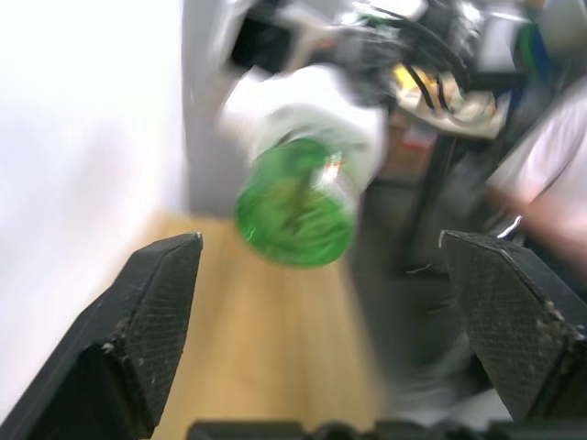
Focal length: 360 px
dist the point at 322,393 to the white heater at 308,115 (m)? A rough figure will do. 0.29 meters.
Depth-wise, the white heater at 308,115 or the point at 322,367: which comes first? The white heater at 308,115.
How far away from the viewer does the point at 272,237 sit (m)? A rough figure will do. 0.14 meters.
From this vantage point, how far off is the point at 469,262 (m)? A rough figure will do. 0.09 meters.
depth of the point at 312,247
Answer in m. A rough figure will do. 0.14 meters.
Which object has the greater depth, the point at 322,393 or the point at 512,35? The point at 322,393.
So how far away from us is the point at 276,225 in this picture (m)? A rough figure will do. 0.13 meters.
Quick check: how far is the point at 322,367 from the point at 272,237 (m)? A rough figure will do. 0.28 meters.
